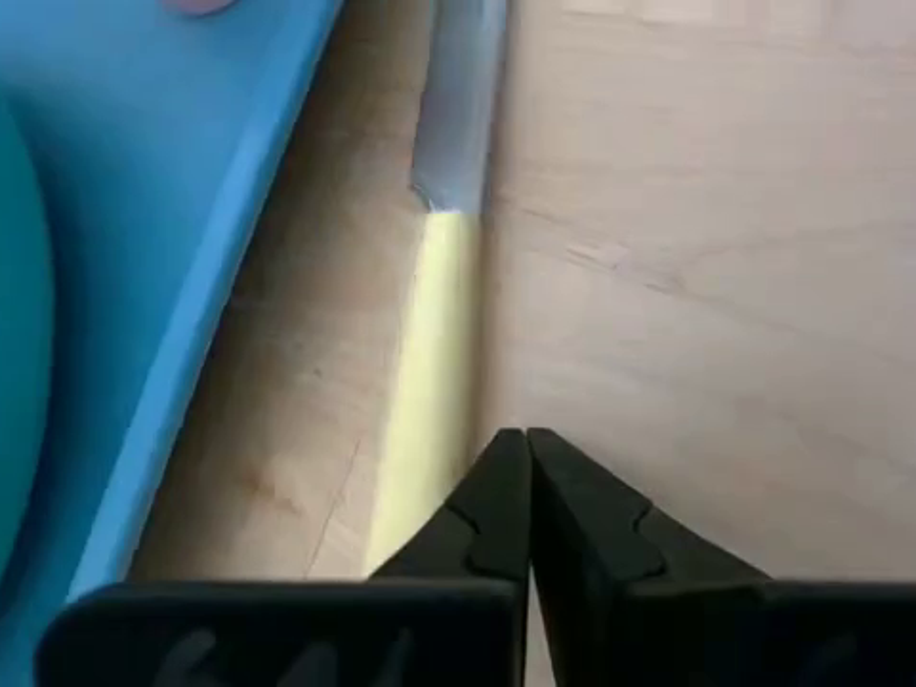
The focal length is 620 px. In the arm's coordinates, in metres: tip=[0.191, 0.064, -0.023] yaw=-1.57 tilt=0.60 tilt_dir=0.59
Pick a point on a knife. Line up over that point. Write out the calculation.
Knife: at (430, 327)
Spot straight below the gripper: (521, 450)
Gap right in the picture ≈ -0.012 m
Gap up in the picture ≈ 0.021 m
Picture right, in the arm's axes = (cos(yaw), sin(yaw)) = (cos(-1.57), sin(-1.57)) = (0.001, -1.000)
Picture up, in the arm's axes = (-sin(yaw), cos(yaw)) = (1.000, 0.001)
Move = gap right × picture right + gap up × picture up = -0.012 × (0.001, -1.000) + 0.021 × (1.000, 0.001) = (0.021, 0.012) m
New position = tip + move = (0.191, 0.064) + (0.021, 0.012) = (0.212, 0.076) m
Length of the move = √(0.021² + 0.012²) = 0.024 m
Lined up before the move (within 0.02 m)? 0.024 ≥ 0.02, so no
